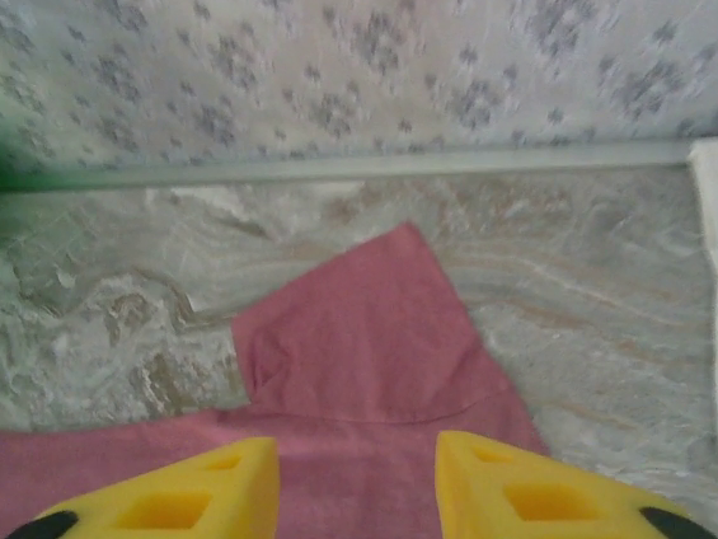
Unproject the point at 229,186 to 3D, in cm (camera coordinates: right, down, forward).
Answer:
(-12.1, -7.7, 46.0)

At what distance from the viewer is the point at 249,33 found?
34.9cm

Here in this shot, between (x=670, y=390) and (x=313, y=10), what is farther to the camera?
(x=313, y=10)

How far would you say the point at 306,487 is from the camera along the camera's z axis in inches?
12.58

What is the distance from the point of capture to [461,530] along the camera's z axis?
7.7 cm

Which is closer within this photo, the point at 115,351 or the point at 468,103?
the point at 468,103

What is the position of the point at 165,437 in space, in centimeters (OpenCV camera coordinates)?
(-14.3, 12.5, 36.4)

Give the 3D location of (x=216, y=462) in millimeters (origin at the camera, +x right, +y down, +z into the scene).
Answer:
(-23, 31, 80)

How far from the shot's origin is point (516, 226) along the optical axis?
35.8 centimetres

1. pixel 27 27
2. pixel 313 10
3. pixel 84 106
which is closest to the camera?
pixel 313 10

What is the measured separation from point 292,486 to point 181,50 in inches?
12.83

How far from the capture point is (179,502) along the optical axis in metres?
0.07

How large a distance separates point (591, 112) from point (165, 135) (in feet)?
1.23

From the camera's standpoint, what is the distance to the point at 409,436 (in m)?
0.32

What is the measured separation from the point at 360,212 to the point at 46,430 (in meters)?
0.31

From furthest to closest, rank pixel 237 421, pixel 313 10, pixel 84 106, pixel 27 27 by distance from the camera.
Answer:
pixel 84 106, pixel 27 27, pixel 237 421, pixel 313 10

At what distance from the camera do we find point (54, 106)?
0.46 m

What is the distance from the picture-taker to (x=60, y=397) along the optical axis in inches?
16.10

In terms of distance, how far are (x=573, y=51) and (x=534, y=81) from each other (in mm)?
33

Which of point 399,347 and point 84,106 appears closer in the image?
point 399,347

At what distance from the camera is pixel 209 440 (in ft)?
1.15

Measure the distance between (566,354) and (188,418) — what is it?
0.880 ft

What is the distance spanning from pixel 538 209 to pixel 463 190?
58 millimetres
